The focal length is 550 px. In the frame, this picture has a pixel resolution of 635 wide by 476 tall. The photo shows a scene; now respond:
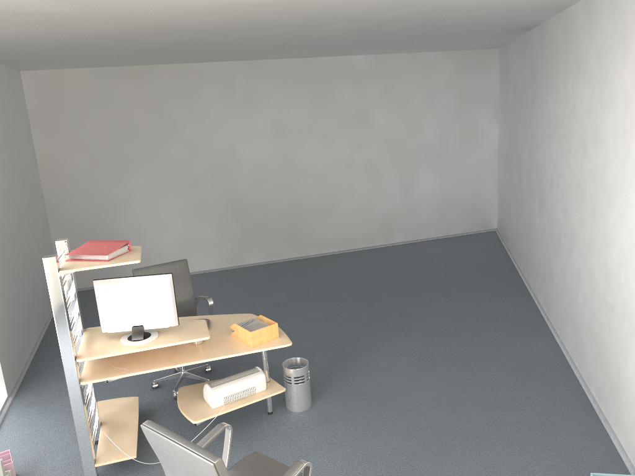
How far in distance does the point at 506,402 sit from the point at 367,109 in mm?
5313

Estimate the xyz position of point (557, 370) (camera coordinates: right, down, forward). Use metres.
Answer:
(2.05, 1.13, 4.69)

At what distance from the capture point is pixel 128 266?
789 cm

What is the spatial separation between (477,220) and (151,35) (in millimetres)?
6467

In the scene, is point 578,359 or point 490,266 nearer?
point 578,359

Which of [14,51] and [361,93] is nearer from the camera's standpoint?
[14,51]

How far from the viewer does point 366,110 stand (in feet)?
27.6

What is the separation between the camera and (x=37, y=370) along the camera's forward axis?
17.6 ft

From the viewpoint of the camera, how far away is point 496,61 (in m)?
8.86

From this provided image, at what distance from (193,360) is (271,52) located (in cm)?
442

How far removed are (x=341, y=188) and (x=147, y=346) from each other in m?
5.41

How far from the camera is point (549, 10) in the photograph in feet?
15.7

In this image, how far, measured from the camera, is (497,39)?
23.8ft

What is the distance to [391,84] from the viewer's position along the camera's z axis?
8.44m

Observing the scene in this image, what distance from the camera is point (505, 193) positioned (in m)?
8.44

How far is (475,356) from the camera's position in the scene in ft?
16.5

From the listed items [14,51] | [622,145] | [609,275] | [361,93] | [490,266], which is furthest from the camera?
[361,93]

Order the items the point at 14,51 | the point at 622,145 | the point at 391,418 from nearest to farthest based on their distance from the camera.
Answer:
the point at 622,145
the point at 391,418
the point at 14,51

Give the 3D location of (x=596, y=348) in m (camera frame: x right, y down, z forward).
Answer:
(2.09, 0.83, 4.11)

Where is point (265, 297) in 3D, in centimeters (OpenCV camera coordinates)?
(-67, 75, 698)

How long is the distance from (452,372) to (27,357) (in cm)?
419

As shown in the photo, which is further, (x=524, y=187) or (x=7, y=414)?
(x=524, y=187)

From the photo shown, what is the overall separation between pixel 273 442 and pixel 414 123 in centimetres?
605
